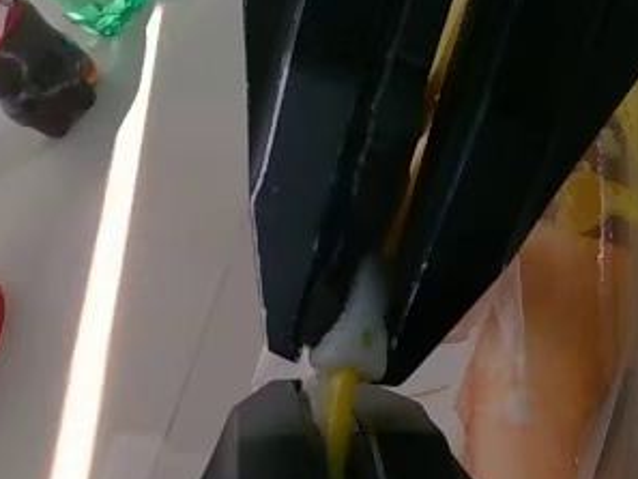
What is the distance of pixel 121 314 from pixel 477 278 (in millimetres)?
323

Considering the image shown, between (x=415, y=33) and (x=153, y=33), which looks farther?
(x=153, y=33)

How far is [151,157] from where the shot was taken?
0.457 metres

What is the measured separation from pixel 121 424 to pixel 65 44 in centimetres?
30.8

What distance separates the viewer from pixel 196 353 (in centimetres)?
32.9

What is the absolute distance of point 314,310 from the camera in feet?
0.268

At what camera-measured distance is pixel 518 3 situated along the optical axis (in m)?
0.071

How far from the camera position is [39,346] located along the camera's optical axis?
41.4 cm

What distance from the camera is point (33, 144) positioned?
57.9 centimetres

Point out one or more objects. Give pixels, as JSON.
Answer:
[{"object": "clear plastic bag", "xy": [557, 357]}]

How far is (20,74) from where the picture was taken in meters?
0.525

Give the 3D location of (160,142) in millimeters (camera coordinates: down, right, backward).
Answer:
(-51, -85, -462)

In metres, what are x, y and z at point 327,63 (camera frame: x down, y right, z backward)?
(-0.014, 0.001, -0.073)

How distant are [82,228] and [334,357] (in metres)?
0.403

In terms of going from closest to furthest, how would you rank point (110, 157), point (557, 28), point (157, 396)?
point (557, 28), point (157, 396), point (110, 157)

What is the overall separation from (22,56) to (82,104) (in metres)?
0.048

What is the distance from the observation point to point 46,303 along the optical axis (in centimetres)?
43.9
